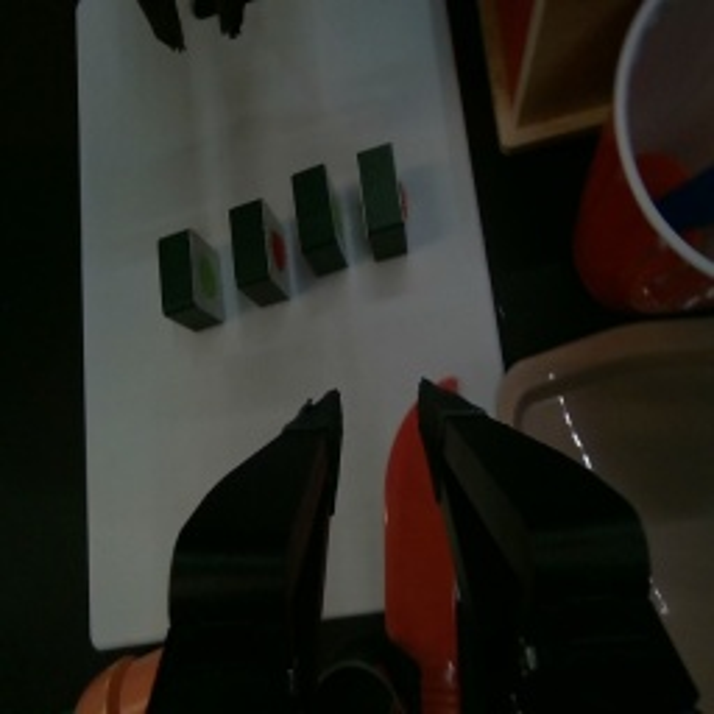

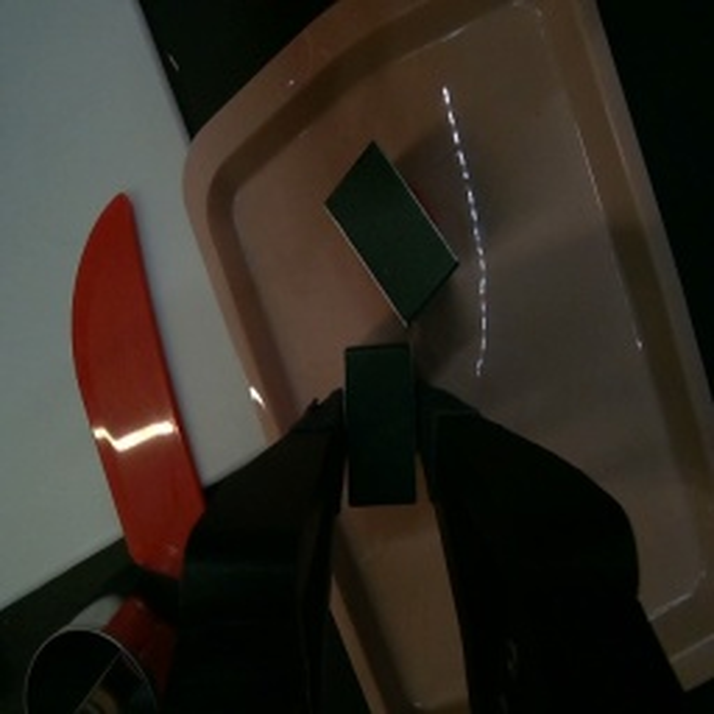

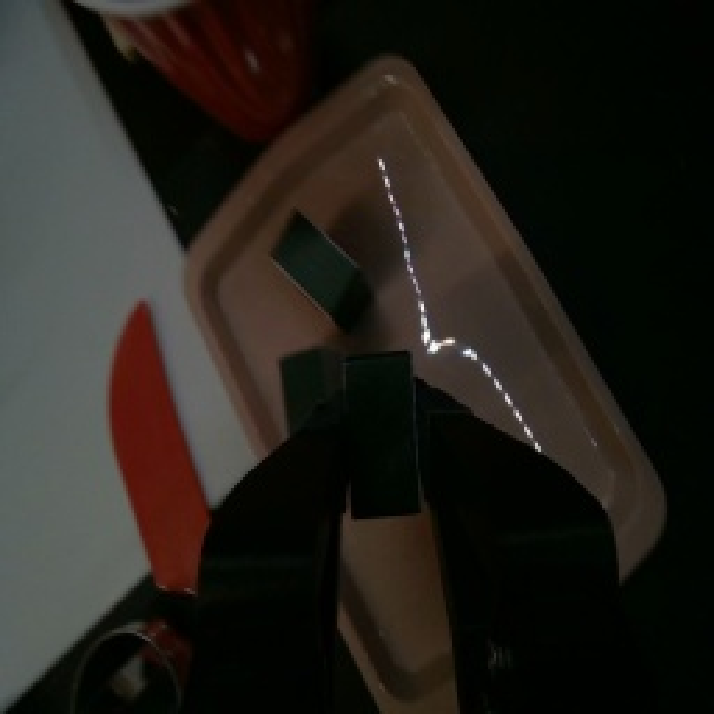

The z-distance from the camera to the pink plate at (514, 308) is 0.21 m.
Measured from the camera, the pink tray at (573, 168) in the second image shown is 0.15 m away.
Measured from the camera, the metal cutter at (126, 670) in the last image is 0.18 m away.
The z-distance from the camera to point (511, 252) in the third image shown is 0.20 m.
